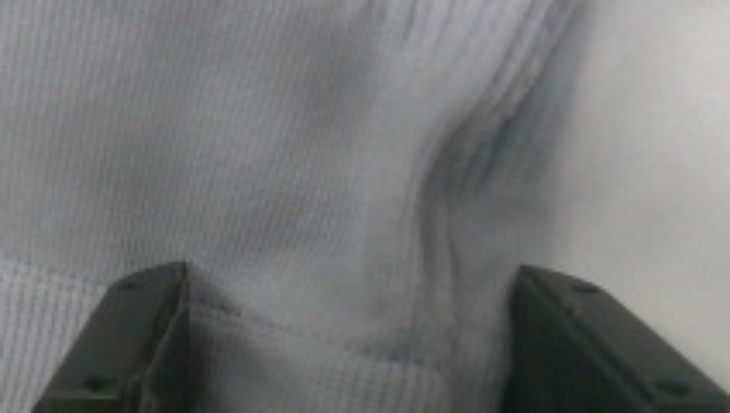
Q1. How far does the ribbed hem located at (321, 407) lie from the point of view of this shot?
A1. Around 89 millimetres

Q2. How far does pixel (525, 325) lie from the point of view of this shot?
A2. Around 92 millimetres

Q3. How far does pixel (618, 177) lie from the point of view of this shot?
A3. Around 124 millimetres

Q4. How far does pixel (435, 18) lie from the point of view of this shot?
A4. Around 108 millimetres

